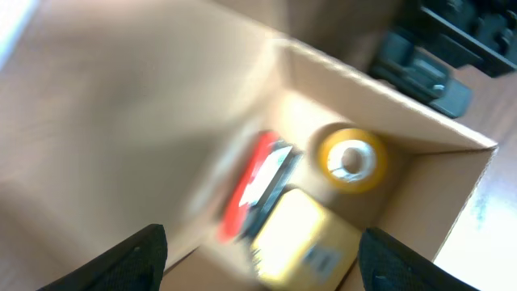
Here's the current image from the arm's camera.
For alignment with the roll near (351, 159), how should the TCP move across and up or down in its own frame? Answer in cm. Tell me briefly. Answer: It's 8.5 cm to the right and 4.6 cm down.
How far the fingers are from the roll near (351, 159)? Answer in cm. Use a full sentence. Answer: Measured at the fingertips, my distance to the roll near (351, 159) is 17.3 cm.
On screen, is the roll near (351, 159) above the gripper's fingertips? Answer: Yes.
